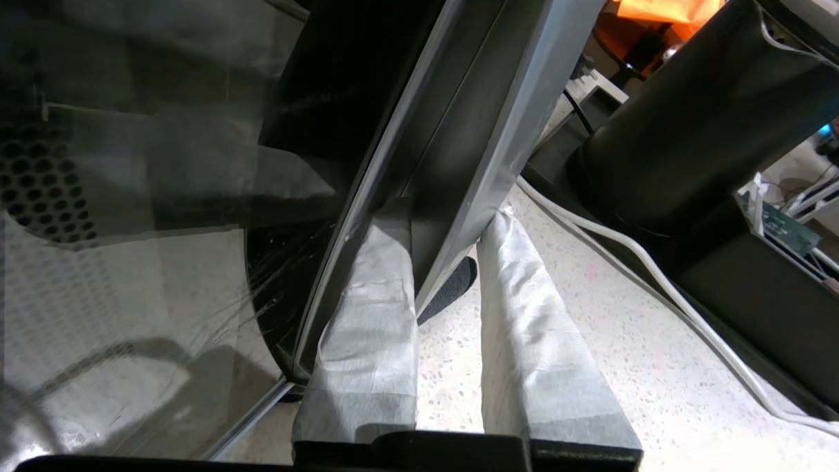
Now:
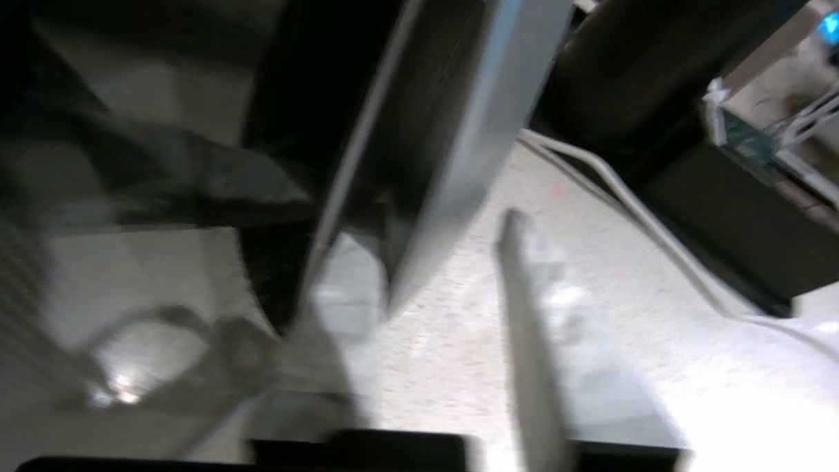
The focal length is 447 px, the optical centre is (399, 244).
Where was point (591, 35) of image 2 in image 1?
[626, 122]
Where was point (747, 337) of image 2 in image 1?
[798, 439]
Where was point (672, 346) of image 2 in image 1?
[721, 448]
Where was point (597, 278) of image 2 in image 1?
[638, 368]
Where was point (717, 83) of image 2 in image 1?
[759, 178]
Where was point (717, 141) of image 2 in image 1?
[761, 233]
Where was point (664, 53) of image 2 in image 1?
[702, 144]
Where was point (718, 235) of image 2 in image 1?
[760, 327]
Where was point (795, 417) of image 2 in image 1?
out of view
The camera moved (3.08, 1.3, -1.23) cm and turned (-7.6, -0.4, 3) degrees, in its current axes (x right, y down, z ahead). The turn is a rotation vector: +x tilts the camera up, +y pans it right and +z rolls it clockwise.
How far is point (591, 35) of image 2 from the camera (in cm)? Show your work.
Same point in image 1: (626, 122)
Lens distortion: small
Without the rotation = (626, 122) rotated by (7.6, 0.4, -3) degrees = (633, 42)
Disparity in x = 633 − 591 = 42 px
Pixels from centre = 633 − 399 = 234 px
Depth = (focal length × move right − pixels from centre × move ahead) ÷ disparity = (447 × 3.08 − 234 × (-1.23)) ÷ 42 = (1376.76 − (-287.82)) ÷ 42 = 1664.58 ÷ 42 = 39.6 cm
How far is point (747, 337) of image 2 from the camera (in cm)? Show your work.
Same point in image 1: (798, 439)
Lens distortion: small
Without the rotation = (798, 439) rotated by (7.6, 0.4, -3) degrees = (794, 353)
Disparity in x = 794 − 747 = 47 px
Pixels from centre = 794 − 399 = 395 px
Depth = (focal length × move right − pixels from centre × move ahead) ÷ disparity = (447 × 3.08 − 395 × (-1.23)) ÷ 47 = (1376.76 − (-485.85)) ÷ 47 = 1862.61 ÷ 47 = 39.6 cm
